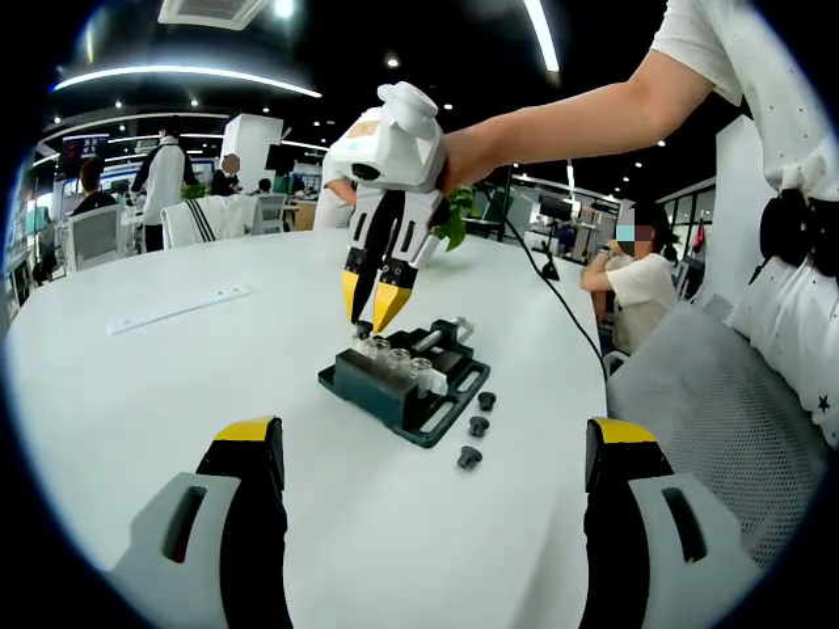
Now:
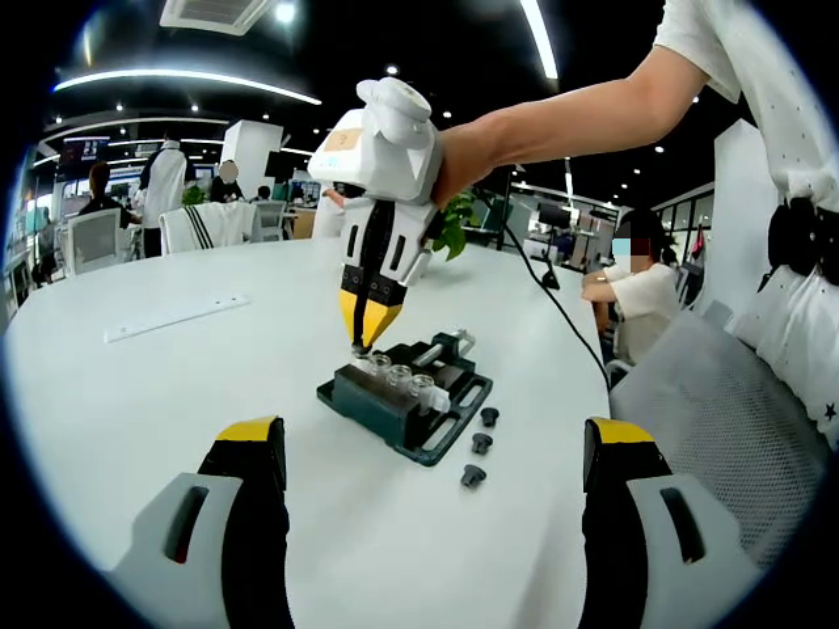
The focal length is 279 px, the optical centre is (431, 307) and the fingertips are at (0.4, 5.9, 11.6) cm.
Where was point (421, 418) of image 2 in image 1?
[419, 401]
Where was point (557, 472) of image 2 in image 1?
[556, 459]
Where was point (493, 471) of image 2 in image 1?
[489, 453]
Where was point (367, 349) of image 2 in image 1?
[374, 332]
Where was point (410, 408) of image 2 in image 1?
[409, 390]
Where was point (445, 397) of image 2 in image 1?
[442, 380]
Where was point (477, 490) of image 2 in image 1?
[473, 471]
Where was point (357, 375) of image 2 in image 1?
[357, 359]
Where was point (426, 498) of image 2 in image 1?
[423, 479]
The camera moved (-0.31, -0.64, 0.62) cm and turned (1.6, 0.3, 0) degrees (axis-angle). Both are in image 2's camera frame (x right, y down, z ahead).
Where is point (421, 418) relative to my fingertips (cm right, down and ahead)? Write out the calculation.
Match in image 1: (419, 401)
Lens distortion: small
Corrected for the turn = (419, 401) rotated by (-1.6, -0.3, 0) degrees = (417, 410)
Disparity in y = 410 − 418 = -8 px, too small to triangulate
Estimated depth ≈ 22.3 cm
Right of the camera ≈ -0.9 cm
Down from the camera ≈ 9.5 cm
From the fingertips = (right, down, depth) − fingertips = (-0.9, 9.5, 22.3) − (0.4, 5.9, 11.6) = (-1.3, 3.6, 10.7) cm
Between the fingers? no
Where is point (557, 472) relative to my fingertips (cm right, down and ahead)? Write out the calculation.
Match in image 1: (556, 459)
Lens distortion: too large to triangulate
Estimated depth ≈ 20.2 cm
Right of the camera ≈ 11.5 cm
Down from the camera ≈ 15.0 cm
From the fingertips = (right, down, depth) − fingertips = (11.5, 15.0, 20.2) − (0.4, 5.9, 11.6) = (11.1, 9.1, 8.6) cm
Between the fingers? no
